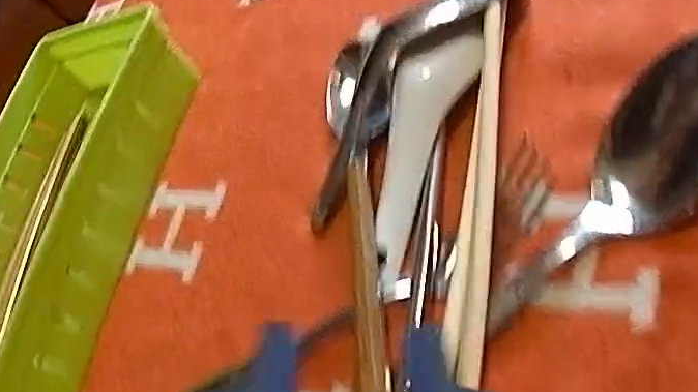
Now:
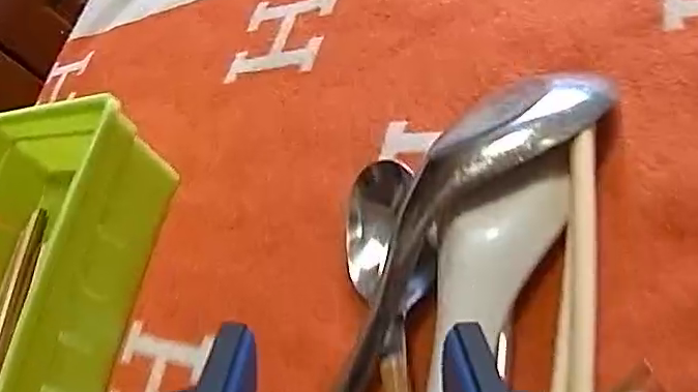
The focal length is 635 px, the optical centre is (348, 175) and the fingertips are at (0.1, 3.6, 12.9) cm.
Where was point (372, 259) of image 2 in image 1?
[343, 103]
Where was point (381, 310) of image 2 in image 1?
[348, 135]
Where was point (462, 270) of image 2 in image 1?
[405, 103]
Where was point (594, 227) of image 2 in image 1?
[499, 69]
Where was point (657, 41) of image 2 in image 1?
out of view
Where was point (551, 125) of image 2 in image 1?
[469, 1]
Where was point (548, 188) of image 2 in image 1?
[467, 45]
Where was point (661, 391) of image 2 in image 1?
[553, 178]
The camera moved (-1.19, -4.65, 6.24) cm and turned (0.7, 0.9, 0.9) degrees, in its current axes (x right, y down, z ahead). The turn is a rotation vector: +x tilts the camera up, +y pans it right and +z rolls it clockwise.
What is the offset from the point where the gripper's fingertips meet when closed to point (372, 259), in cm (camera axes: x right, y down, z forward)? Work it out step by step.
Match in image 1: (343, 103)
Lens distortion: small
With the camera's turn undone = (343, 103) rotated by (-0.7, -0.9, -0.9) degrees = (332, 111)
Disparity in y = 111 − 259 = -148 px
Pixels from centre = 111 − 175 = -64 px
Depth = (focal length × move down − pixels from centre × move ahead) / disparity = (635 × (-4.65) − (-64) × 6.24) / (-148) = (-2952.75 − (-399.36)) / (-148) = -2553.39 / (-148) = 17.3 cm
Right of the camera = (x − centre x) × depth / focal length = (372 − 348) × 17.3 / 635 = 0.7 cm
Down from the camera = (y − centre y) × depth / focal length = (259 − 175) × 17.3 / 635 = 2.3 cm
Offset = (right, down, depth) − fingertips = (0.7, 2.3, 17.3) − (0.1, 3.6, 12.9) = (0.6, -1.3, 4.4) cm
Would the fingertips close on that exact spot? no
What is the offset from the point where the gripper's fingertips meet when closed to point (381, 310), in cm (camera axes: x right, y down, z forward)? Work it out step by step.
Match in image 1: (348, 135)
Lens distortion: small
With the camera's turn undone = (348, 135) rotated by (-0.7, -0.9, -0.9) degrees = (337, 143)
Disparity in y = 143 − 310 = -167 px
Pixels from centre = 143 − 175 = -32 px
Depth = (focal length × move down − pixels from centre × move ahead) / disparity = (635 × (-4.65) − (-32) × 6.24) / (-167) = (-2952.75 − (-199.68)) / (-167) = -2753.07 / (-167) = 16.5 cm
Right of the camera = (x − centre x) × depth / focal length = (381 − 348) × 16.5 / 635 = 0.9 cm
Down from the camera = (y − centre y) × depth / focal length = (310 − 175) × 16.5 / 635 = 3.5 cm
Offset = (right, down, depth) − fingertips = (0.9, 3.5, 16.5) − (0.1, 3.6, 12.9) = (0.8, -0.1, 3.6) cm
Would the fingertips close on that exact spot? no
